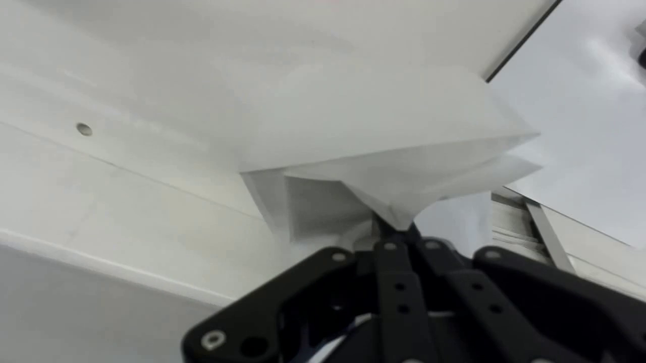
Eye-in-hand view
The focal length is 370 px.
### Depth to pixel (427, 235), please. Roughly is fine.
17 cm.

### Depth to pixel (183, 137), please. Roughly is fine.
35 cm.

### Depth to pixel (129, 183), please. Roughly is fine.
38 cm.

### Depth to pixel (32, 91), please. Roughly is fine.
33 cm.

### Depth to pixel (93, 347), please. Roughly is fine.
35 cm.

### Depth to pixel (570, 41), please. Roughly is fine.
27 cm.

